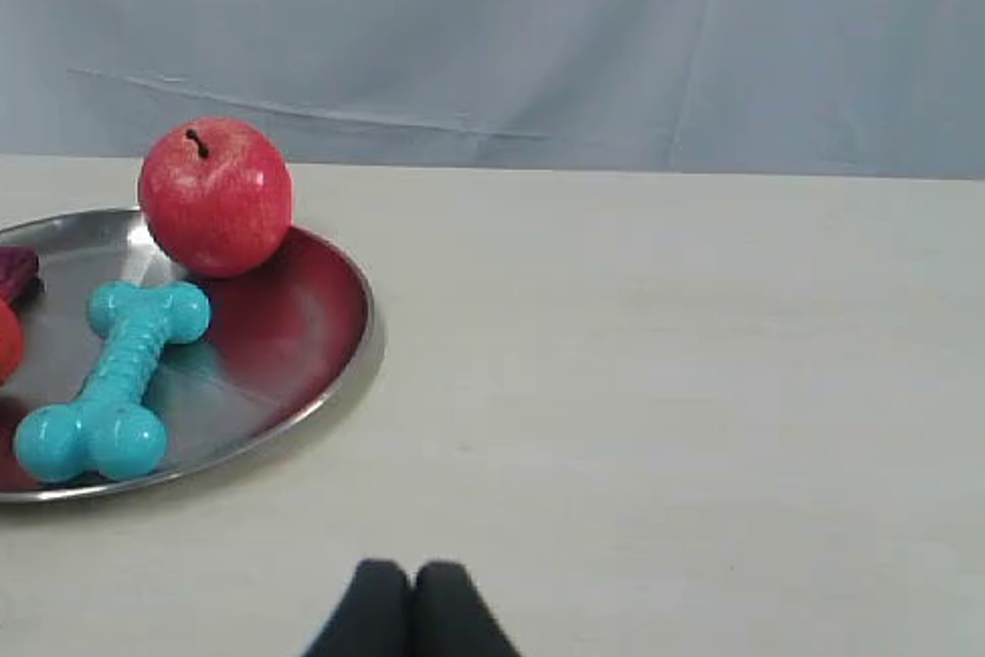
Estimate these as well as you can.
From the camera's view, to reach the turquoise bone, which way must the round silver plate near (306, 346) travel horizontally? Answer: left
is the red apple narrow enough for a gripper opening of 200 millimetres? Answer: yes
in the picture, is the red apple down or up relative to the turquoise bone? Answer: up
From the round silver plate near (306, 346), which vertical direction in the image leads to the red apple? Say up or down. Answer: up
